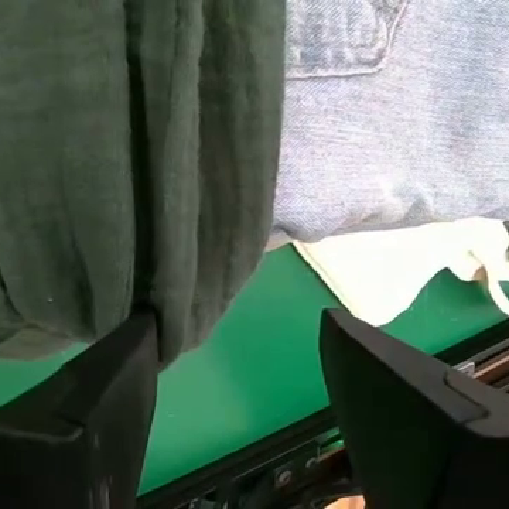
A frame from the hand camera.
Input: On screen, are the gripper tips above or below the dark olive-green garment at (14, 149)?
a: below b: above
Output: a
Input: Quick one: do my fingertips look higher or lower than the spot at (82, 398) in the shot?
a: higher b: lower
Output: a
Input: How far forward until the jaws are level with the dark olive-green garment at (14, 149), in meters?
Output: 0.017 meters
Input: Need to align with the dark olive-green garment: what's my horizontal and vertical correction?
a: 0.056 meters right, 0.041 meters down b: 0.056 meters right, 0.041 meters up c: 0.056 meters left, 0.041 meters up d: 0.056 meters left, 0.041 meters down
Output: c
